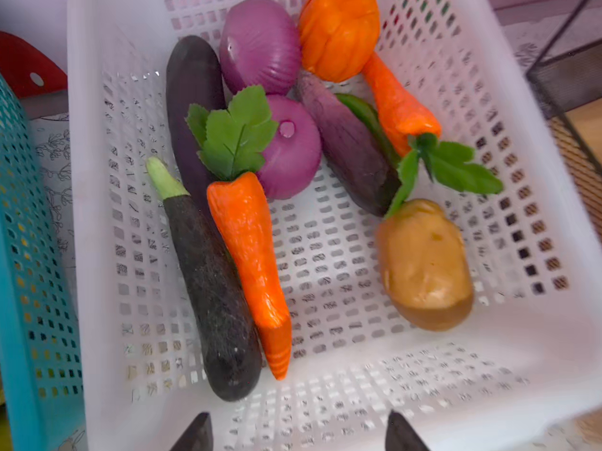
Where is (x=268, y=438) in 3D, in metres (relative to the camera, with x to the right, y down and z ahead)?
(-0.017, 0.106, 0.163)

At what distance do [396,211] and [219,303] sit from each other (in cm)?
13.7

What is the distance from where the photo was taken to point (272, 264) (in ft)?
0.737

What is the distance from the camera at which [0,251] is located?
0.543 ft

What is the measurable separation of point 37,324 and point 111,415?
0.272 ft

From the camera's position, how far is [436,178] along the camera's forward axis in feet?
0.783

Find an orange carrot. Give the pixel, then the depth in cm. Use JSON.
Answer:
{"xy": [248, 253], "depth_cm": 21.9}

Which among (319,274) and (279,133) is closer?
(279,133)

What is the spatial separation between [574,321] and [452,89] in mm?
157

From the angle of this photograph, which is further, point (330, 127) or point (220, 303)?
point (330, 127)

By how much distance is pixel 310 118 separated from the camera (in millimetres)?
249

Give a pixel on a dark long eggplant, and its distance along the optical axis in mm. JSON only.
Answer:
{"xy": [213, 294], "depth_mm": 214}

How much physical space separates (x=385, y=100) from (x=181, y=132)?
0.162 metres

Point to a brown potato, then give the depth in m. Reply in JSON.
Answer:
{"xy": [427, 264], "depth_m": 0.211}

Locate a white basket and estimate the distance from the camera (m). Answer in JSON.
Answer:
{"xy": [551, 377], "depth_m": 0.156}

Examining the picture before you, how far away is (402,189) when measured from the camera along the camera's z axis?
21.6 centimetres

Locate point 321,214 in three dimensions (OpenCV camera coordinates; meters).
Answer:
(0.017, -0.007, 0.276)

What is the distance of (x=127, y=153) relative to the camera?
0.222 metres

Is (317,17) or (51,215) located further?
(51,215)

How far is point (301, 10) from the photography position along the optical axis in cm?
27.3

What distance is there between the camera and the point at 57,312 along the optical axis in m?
0.226
